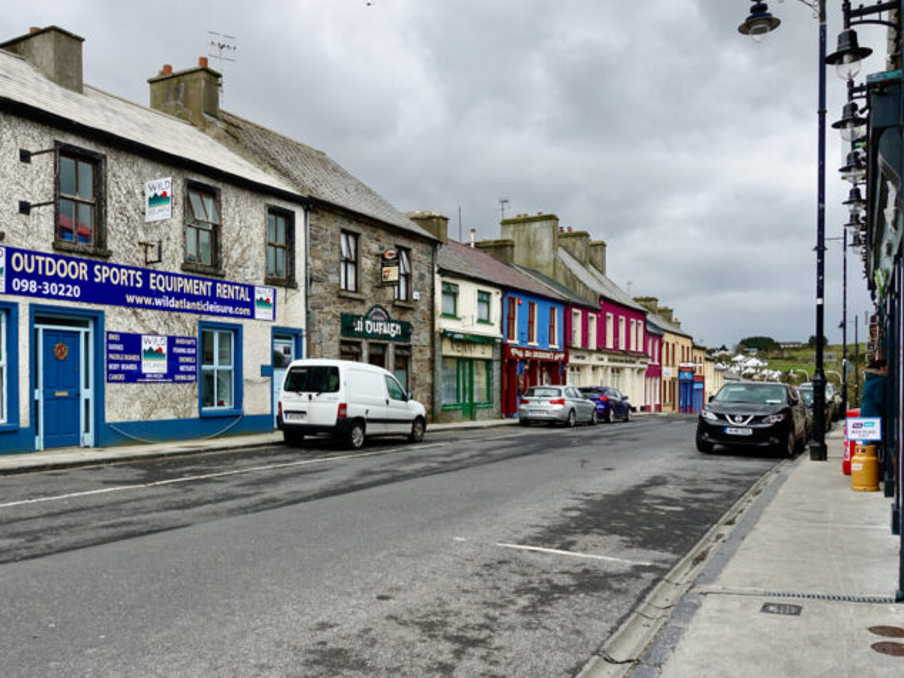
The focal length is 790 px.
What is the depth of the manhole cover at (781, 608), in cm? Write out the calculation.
Edge pixels: (761, 607), (802, 610)
True size: about 26.4 cm
Size in pixels = sqrt((802 - 761)^2 + (610 - 607)^2) = 41 px
Distance = focal length * true size / size in pixels = 790 * 26.4 / 41 = 508.7 cm
